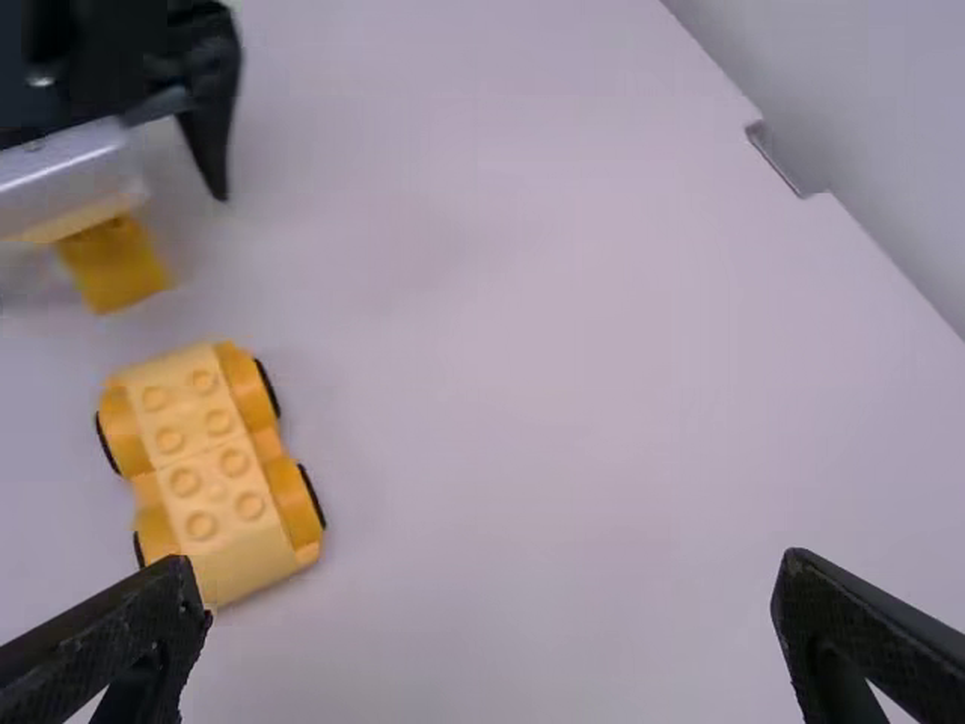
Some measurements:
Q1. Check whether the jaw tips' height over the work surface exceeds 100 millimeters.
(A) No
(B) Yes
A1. (B)

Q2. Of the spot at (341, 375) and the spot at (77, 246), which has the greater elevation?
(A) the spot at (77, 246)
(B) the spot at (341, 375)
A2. (A)

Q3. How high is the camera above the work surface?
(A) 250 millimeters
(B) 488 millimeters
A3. (A)

